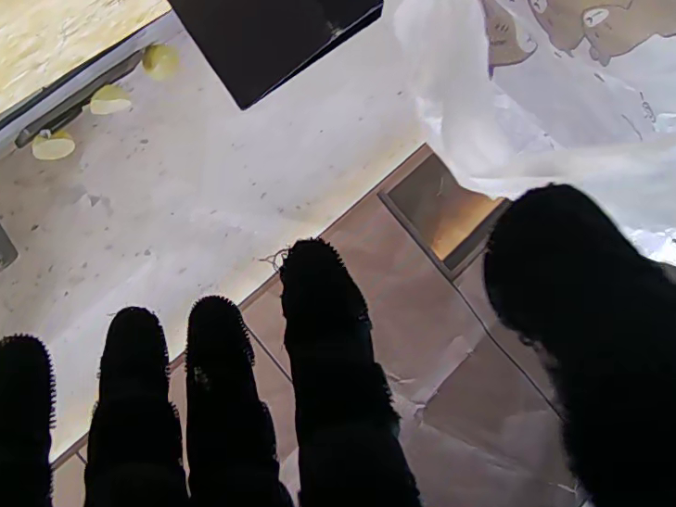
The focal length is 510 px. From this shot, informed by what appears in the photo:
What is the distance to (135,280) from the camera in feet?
1.76

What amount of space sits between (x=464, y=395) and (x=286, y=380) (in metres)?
0.23

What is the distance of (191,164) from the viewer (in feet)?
1.85

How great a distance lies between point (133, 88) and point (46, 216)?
0.18 meters

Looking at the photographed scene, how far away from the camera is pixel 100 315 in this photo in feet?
1.72

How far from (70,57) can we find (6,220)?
188mm

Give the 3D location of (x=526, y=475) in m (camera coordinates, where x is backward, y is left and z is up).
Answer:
(-0.685, -0.230, -0.277)

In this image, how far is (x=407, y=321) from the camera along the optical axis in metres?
0.64

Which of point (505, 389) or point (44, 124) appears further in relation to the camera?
point (505, 389)

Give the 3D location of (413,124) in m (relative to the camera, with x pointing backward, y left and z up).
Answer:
(-0.676, -0.095, 0.169)

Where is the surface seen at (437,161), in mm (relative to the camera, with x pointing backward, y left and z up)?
(-681, -125, 121)

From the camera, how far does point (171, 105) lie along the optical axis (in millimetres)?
563

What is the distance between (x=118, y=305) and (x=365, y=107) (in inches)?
15.23

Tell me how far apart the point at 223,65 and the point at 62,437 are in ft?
1.40

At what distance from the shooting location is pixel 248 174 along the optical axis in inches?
23.06

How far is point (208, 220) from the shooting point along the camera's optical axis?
1.853 feet

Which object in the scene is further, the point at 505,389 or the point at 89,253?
the point at 505,389

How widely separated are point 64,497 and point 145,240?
0.936ft

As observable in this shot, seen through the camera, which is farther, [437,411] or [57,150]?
[437,411]

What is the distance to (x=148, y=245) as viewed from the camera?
1.780 ft

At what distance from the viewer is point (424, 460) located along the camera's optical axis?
0.64 meters
